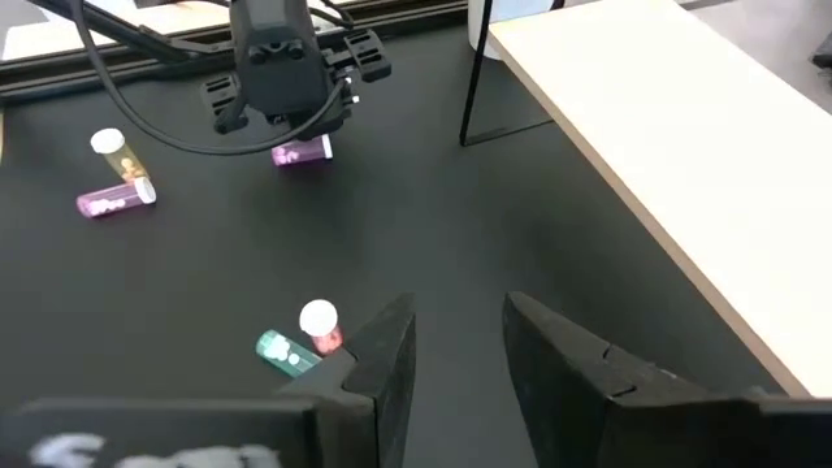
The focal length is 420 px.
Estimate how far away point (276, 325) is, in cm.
36.8
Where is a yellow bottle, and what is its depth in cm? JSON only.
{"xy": [108, 142], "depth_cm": 40.0}
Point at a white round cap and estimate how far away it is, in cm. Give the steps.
Location: (319, 313)
Endpoints: (299, 317), (337, 317)
Apparent size = 337 − 299 = 38 px
Actual size ≈ 2.8 cm
Depth = focal length × actual size ÷ apparent size = 420 × 2.8 ÷ 38 = 30.9 cm
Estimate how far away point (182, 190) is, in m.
0.444
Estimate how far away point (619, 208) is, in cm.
45.6
